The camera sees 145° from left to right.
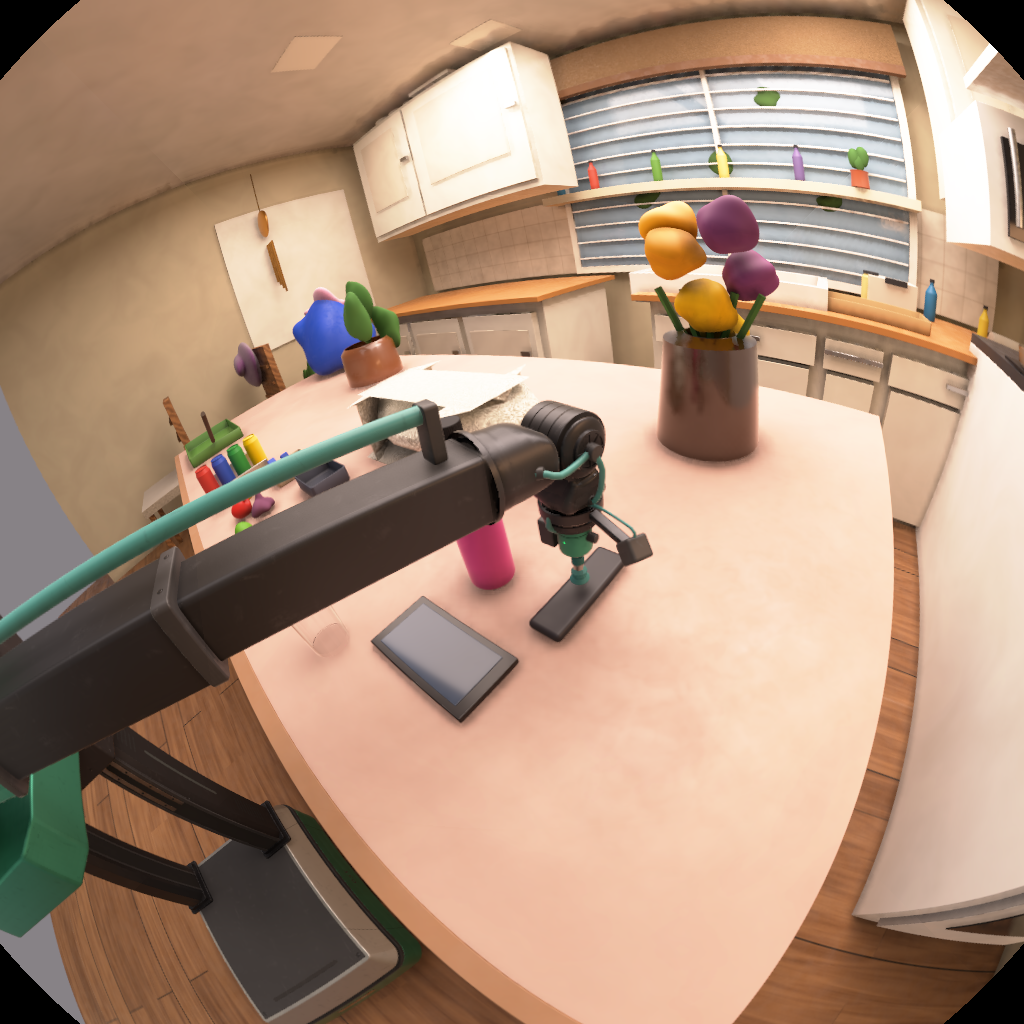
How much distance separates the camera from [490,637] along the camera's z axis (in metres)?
0.484

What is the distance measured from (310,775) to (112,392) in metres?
3.518

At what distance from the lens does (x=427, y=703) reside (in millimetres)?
422

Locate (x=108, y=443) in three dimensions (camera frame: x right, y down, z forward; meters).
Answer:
(-3.199, -0.543, 2.022)

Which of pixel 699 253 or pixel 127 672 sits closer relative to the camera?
pixel 127 672

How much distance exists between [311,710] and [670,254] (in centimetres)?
83.9

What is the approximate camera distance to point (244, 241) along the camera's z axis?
7.653ft

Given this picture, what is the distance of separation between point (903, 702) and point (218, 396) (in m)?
4.505

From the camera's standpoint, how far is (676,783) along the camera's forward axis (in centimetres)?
29.6

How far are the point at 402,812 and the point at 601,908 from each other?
0.700 feet

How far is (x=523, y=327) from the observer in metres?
2.187

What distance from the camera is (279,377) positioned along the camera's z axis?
7.982 ft

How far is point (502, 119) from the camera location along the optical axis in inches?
63.00

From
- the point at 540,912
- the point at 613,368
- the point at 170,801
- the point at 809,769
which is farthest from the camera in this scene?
the point at 613,368

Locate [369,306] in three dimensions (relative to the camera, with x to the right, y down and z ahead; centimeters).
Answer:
(-61.8, -89.2, 152.2)

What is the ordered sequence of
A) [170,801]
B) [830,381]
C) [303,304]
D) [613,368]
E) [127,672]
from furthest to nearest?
[303,304] → [830,381] → [613,368] → [170,801] → [127,672]

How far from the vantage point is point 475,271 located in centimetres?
328.8

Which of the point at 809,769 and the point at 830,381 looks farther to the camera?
the point at 830,381

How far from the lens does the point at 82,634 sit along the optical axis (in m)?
0.151

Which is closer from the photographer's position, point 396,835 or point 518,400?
point 396,835

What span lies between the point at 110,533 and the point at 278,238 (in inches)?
114.48

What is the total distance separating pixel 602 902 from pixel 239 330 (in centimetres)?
388.0

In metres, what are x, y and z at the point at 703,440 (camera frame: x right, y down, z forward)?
(0.344, -0.128, 0.662)
